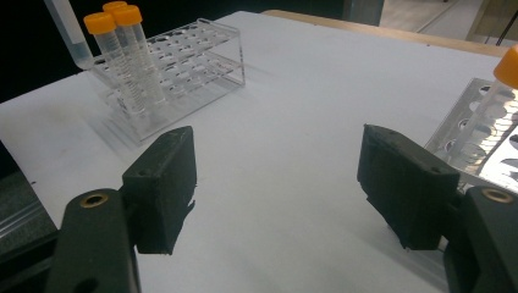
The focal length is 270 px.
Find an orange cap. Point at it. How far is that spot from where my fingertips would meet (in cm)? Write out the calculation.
Where the fingertips would meet: at (279, 161), depth: about 11.2 cm
Orange cap: at (99, 21), depth: about 20.6 cm
Ahead = object depth - fingertip depth = 20.6 - 11.2 = 9.4 cm
Right of the fingertips: about -13.3 cm
Down from the fingertips: about -10.5 cm
Straight-line distance = sqrt(ahead^2 + right^2 + down^2) = sqrt(9.4^2 + (-13.3)^2 + (-10.5)^2) = 19.4 cm
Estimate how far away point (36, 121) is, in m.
0.328
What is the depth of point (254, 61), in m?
0.406
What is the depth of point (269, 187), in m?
0.223
